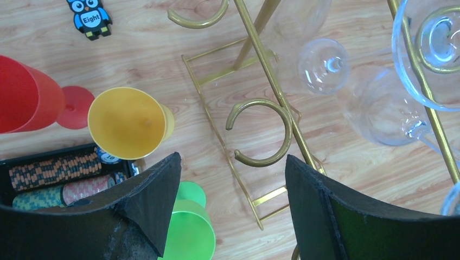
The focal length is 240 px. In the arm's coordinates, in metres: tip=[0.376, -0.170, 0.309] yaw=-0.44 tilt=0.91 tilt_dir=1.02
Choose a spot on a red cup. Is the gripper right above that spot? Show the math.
Red cup: at (32, 98)
Where the gripper would land: (209, 142)
Offset right in the picture ≈ -0.245 m
Offset up in the picture ≈ 0.060 m
Picture right, in the arm's axes = (cos(yaw), sin(yaw)) = (cos(-0.44), sin(-0.44)) = (0.905, -0.426)
Picture up, in the arm's axes = (-sin(yaw), cos(yaw)) = (0.426, 0.905)
Move = offset right × picture right + offset up × picture up = -0.245 × (0.905, -0.426) + 0.060 × (0.426, 0.905) = (-0.196, 0.159) m
Target = tip + move = (0.376, -0.170) + (-0.196, 0.159) = (0.180, -0.011) m
Distance to move = √((-0.196)² + 0.159²) = 0.252 m
Lined up (within 0.02 m)? 0.252 ≥ 0.02, so no
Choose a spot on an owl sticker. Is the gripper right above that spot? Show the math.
Owl sticker: at (91, 19)
Where the gripper would land: (209, 142)
Offset right in the picture ≈ -0.197 m
Offset up in the picture ≈ 0.203 m
Picture right, in the arm's axes = (cos(yaw), sin(yaw)) = (cos(-0.44), sin(-0.44)) = (0.905, -0.426)
Picture up, in the arm's axes = (-sin(yaw), cos(yaw)) = (0.426, 0.905)
Move = offset right × picture right + offset up × picture up = -0.197 × (0.905, -0.426) + 0.203 × (0.426, 0.905) = (-0.092, 0.268) m
Target = tip + move = (0.376, -0.170) + (-0.092, 0.268) = (0.284, 0.098) m
Distance to move = √((-0.092)² + 0.268²) = 0.283 m
Lined up (within 0.02 m)? 0.283 ≥ 0.02, so no
